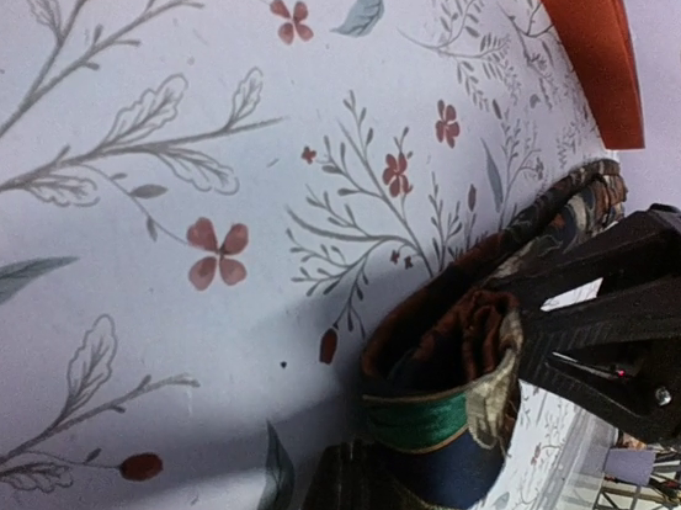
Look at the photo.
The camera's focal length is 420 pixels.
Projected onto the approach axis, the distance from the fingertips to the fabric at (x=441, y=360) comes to 2.1 cm.
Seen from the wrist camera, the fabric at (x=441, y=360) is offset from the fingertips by 2.3 cm to the right.
